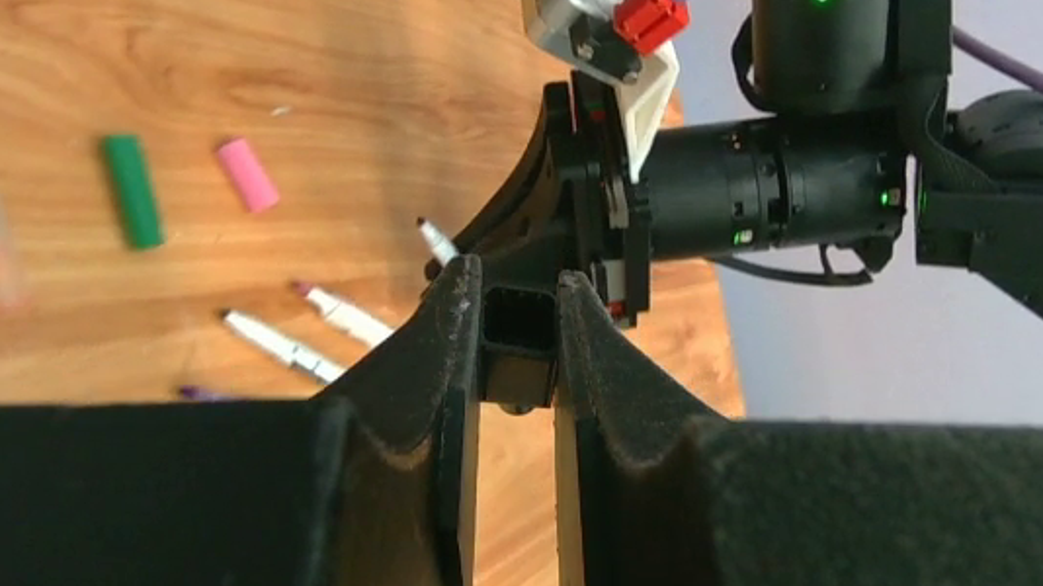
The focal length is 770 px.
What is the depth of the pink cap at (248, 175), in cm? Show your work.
True span ≈ 3.1 cm
Opposite edges: (229, 141), (266, 207)
Span in the image = √((266 − 229)² + (207 − 141)²) = 76 px
Depth = focal length × true span ÷ span in the image = 770 × 3.1 ÷ 76 = 31.4 cm
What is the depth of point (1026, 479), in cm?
3.3
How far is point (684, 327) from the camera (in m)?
0.67
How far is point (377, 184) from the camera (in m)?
0.39
